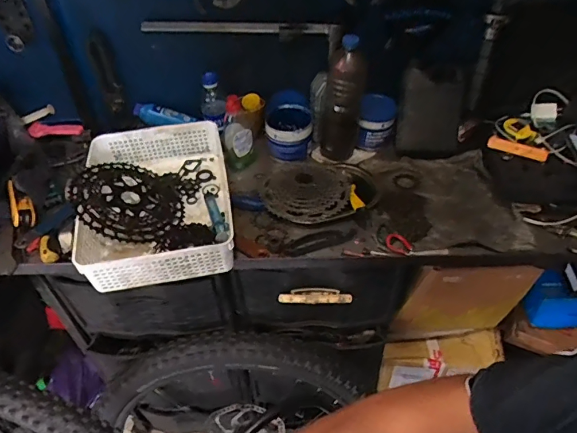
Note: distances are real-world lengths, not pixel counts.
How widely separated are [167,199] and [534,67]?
78.8 centimetres

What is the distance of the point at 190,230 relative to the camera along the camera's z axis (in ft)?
2.576

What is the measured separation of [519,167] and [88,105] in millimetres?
941

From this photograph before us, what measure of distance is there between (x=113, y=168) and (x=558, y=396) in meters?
0.762

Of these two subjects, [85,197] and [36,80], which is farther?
[36,80]

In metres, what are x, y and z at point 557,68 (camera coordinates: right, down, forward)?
(0.551, -0.304, 0.898)

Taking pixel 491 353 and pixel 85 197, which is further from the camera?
pixel 491 353

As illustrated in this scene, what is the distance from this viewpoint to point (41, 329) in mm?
1299

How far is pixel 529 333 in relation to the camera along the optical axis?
41.85 inches

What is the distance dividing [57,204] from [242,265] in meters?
0.402

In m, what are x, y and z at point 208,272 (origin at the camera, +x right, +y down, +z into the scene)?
(-0.133, 0.093, 0.727)

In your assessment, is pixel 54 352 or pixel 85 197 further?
pixel 54 352

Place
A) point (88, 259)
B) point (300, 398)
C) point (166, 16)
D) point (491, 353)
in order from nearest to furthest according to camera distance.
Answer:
1. point (88, 259)
2. point (166, 16)
3. point (491, 353)
4. point (300, 398)

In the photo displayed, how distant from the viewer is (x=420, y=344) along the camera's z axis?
42.94 inches

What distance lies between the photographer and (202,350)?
84.5 cm

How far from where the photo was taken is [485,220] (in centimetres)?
83.7

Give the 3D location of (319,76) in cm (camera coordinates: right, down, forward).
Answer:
(6.7, -30.2, 94.2)

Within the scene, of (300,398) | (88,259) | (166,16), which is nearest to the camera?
(88,259)

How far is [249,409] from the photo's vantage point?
1.069 m

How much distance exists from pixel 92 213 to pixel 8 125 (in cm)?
42.0

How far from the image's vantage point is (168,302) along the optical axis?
855mm

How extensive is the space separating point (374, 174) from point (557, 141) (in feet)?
1.238

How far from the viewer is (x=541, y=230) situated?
809 mm
